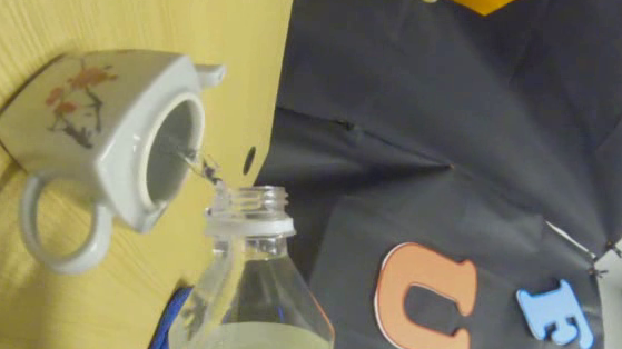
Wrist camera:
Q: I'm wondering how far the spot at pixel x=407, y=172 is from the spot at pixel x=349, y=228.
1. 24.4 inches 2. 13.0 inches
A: 2. 13.0 inches
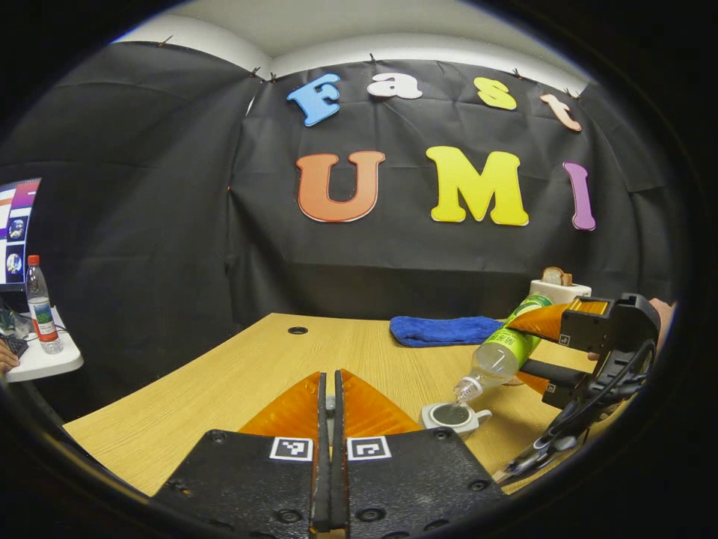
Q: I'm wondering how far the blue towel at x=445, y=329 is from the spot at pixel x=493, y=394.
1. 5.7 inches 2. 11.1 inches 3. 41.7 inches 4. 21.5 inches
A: 2. 11.1 inches
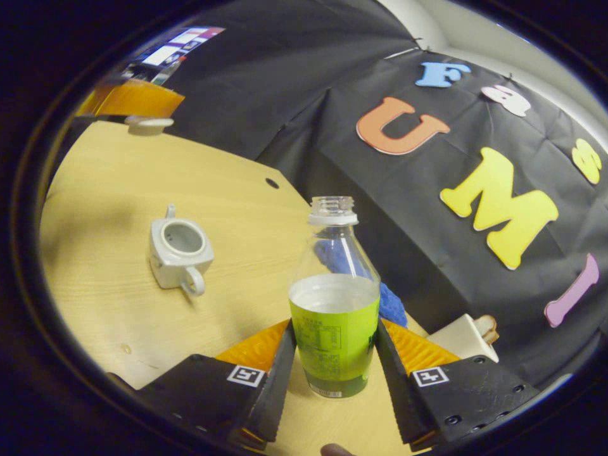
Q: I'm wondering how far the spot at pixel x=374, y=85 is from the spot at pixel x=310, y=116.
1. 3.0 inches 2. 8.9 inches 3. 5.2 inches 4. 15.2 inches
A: 4. 15.2 inches
